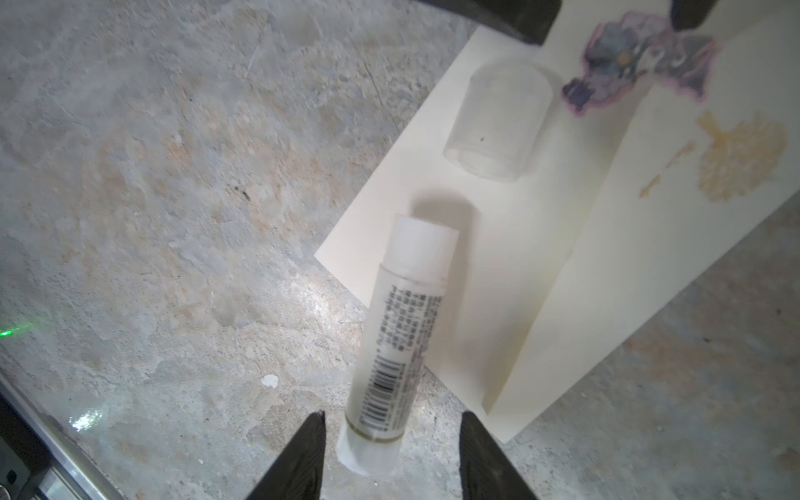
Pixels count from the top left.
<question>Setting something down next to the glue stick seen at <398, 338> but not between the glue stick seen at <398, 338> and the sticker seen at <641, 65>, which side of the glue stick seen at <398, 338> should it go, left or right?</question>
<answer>left</answer>
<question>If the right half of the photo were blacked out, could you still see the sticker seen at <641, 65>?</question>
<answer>no</answer>
